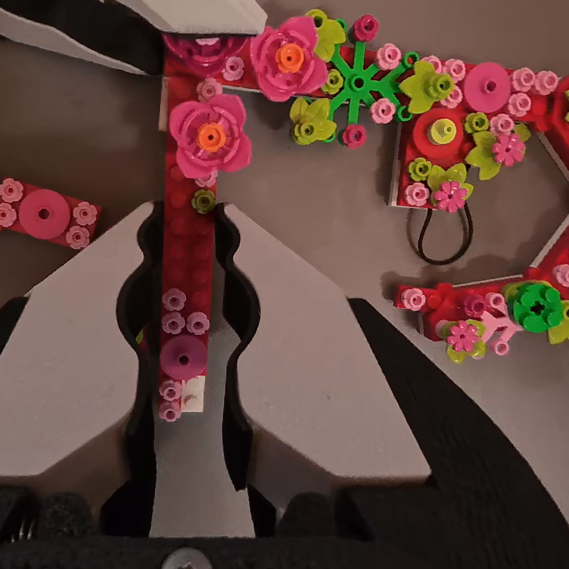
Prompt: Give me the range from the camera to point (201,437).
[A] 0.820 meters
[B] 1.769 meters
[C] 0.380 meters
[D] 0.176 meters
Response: D

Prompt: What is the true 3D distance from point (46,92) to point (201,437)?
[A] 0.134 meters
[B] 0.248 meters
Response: A

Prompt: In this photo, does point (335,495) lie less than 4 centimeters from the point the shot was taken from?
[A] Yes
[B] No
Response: B

